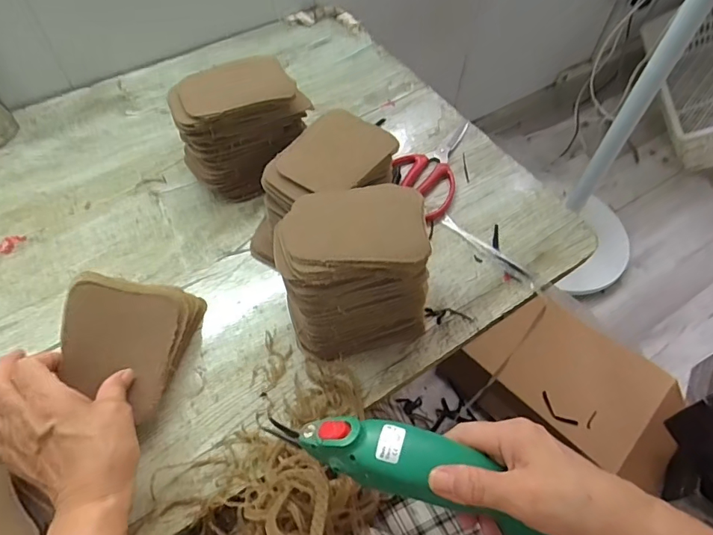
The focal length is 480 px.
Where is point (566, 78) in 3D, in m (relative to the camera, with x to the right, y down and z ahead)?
(0.669, -0.602, 1.542)

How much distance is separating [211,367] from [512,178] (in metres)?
0.427

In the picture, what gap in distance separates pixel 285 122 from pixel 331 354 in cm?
27.2

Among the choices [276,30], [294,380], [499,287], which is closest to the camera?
[294,380]

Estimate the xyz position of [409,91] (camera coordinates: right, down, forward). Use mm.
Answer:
(79, -260, 715)

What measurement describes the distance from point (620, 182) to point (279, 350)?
1268 millimetres

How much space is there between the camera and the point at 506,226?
1.891 ft

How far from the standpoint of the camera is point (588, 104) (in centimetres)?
145.2

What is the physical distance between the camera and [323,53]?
76.7cm

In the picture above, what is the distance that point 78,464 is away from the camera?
1.065 feet

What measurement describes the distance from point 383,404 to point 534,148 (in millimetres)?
1231

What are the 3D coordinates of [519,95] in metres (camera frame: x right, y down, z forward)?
(0.548, -0.580, 1.629)

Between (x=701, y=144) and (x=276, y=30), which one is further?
(x=701, y=144)

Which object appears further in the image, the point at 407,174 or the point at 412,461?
the point at 407,174

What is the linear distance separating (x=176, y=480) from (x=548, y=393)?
0.705m

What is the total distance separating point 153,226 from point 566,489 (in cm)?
48.7

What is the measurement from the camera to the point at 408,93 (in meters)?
0.711

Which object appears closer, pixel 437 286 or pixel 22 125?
pixel 437 286

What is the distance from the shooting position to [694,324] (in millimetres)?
1133

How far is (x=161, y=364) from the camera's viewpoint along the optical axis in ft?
1.417

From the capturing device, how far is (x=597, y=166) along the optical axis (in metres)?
1.064

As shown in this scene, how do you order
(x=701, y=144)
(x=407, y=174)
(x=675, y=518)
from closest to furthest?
(x=675, y=518) → (x=407, y=174) → (x=701, y=144)

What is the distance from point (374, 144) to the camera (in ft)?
1.641
